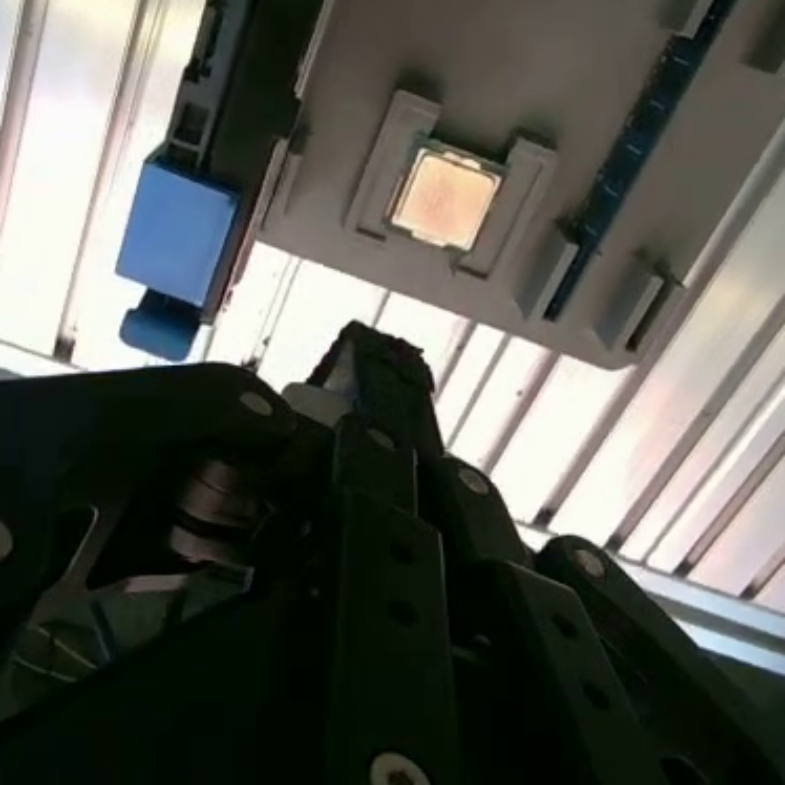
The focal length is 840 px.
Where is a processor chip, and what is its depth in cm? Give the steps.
Location: (441, 202)
Opposite edges: (425, 242), (462, 156)
Apparent span = sqrt((462 - 425)**2 + (242 - 156)**2) = 94 px
True span ~ 3.4 cm
Depth = focal length * true span / apparent span = 840 * 3.4 / 94 = 30.4 cm
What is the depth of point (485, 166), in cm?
30.2
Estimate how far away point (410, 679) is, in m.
0.079
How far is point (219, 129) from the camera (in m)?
0.168
